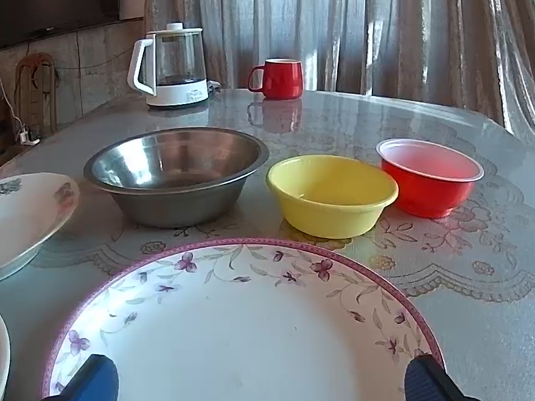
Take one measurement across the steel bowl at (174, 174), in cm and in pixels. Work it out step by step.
True size ~ 12.8 cm
Edges: (100, 188), (256, 167)
Size in pixels = sqrt((256 - 100)**2 + (188 - 167)**2) = 157 px
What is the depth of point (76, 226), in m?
0.329
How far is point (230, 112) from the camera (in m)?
0.673
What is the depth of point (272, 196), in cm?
37.8
